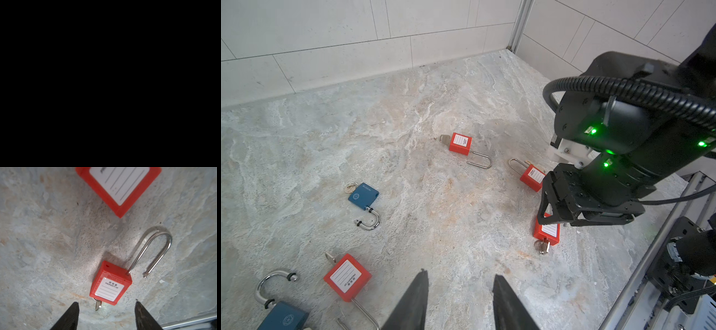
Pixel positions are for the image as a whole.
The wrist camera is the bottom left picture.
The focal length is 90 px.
The gap between the jaw tips and the white paper label near (109, 289) is about twenty-two millimetres.
